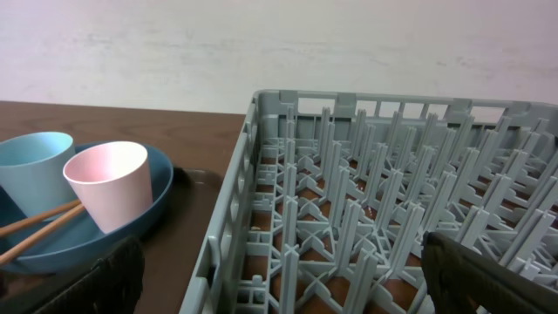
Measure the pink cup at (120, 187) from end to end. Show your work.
Physical span ≈ 8.9 cm
Edge pixels: (94, 146), (139, 215)
Apparent span = √((139 - 94)² + (215 - 146)²) = 82 px
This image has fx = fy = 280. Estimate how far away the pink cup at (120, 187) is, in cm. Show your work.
Distance from the camera = focal length · physical span / apparent span = 280 · 8.9 / 82 = 30.4 cm
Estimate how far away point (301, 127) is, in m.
0.456
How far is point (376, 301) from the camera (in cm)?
25.2
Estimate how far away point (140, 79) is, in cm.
59.1
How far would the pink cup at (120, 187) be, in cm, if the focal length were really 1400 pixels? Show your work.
Distance from the camera = focal length · physical span / apparent span = 1400 · 8.9 / 82 = 152.0 cm
